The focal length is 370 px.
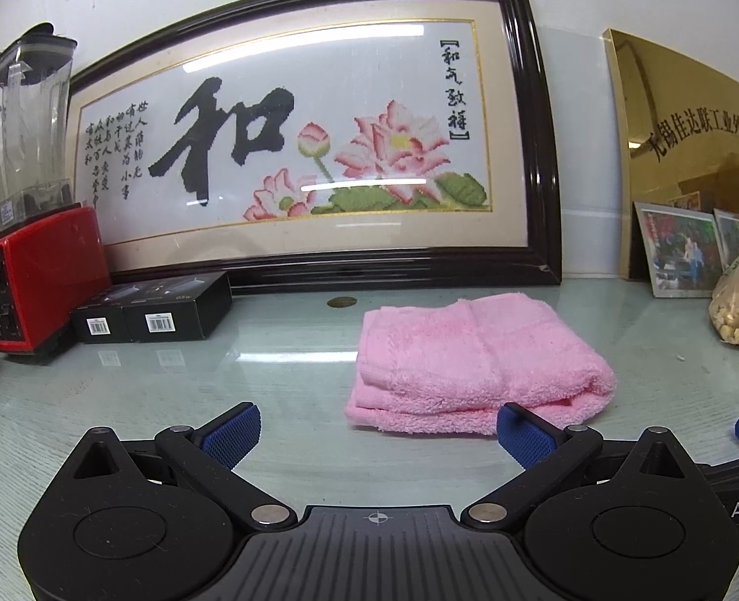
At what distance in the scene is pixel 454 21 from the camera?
0.394m

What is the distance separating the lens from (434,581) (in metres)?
0.042

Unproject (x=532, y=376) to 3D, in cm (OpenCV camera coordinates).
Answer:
(10.0, 4.6, 20.7)

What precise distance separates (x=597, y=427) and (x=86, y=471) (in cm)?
26.5

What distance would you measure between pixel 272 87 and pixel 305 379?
1.304 ft

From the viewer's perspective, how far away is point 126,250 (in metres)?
0.496

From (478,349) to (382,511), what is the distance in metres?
0.207

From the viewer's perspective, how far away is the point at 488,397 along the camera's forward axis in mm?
197

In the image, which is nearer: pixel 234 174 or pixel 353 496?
pixel 353 496

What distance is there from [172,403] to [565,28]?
685mm

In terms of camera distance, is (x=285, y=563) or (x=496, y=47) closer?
(x=285, y=563)

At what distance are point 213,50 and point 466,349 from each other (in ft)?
1.816

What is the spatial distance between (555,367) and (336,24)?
19.88 inches

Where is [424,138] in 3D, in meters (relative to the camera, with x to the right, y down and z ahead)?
(0.069, -0.206, 0.431)

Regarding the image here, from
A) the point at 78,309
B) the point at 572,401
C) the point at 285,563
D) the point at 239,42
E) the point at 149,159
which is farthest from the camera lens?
the point at 149,159

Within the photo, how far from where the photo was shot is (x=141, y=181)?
47.8 centimetres

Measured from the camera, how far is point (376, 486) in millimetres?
182

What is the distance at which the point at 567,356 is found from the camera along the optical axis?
0.704 feet

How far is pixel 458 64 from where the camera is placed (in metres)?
0.407

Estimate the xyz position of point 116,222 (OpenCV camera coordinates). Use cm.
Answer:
(-41.5, -13.3, 49.2)

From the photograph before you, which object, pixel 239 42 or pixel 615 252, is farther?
pixel 615 252

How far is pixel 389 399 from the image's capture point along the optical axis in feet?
0.694

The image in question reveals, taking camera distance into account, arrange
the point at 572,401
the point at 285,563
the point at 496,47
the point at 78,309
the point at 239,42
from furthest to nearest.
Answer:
the point at 239,42 → the point at 496,47 → the point at 78,309 → the point at 572,401 → the point at 285,563
